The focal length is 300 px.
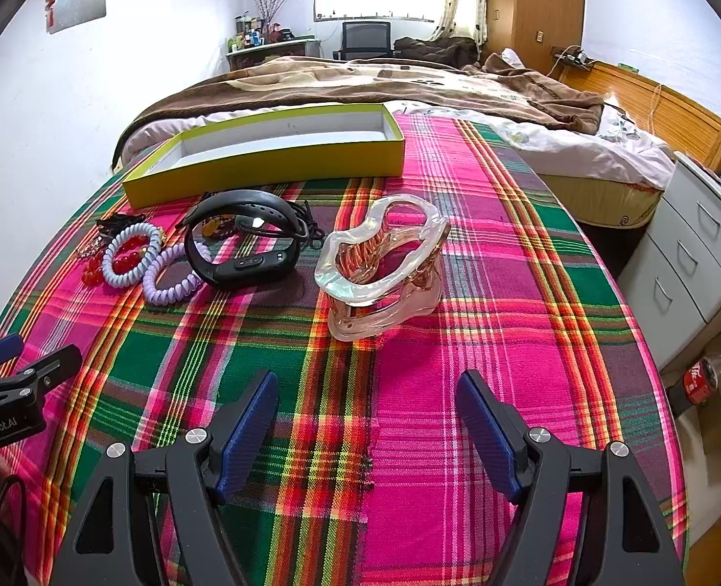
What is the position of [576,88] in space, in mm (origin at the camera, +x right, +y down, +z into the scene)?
(1374, -1318, 1204)

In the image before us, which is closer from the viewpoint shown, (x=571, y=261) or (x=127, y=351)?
(x=127, y=351)

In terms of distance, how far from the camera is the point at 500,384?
0.119m

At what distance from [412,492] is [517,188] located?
262 millimetres

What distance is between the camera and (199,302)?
0.155 m

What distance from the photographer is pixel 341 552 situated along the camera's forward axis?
0.074 metres

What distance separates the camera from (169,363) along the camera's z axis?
0.127 metres

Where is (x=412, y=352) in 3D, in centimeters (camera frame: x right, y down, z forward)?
(2.3, 2.7, 13.2)

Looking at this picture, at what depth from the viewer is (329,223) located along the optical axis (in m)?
0.201

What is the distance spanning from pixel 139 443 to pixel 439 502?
13.1 cm

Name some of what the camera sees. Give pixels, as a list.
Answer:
- fitness band (243, 258)
- bed (368, 82)

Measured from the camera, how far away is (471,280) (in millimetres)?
163

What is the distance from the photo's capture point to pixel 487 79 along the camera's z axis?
4.201ft

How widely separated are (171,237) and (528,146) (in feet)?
2.476

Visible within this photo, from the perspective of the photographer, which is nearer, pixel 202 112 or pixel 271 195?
pixel 271 195

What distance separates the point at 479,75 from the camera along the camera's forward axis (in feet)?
4.651

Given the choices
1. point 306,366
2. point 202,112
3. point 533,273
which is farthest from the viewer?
point 202,112

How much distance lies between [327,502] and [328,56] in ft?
9.836
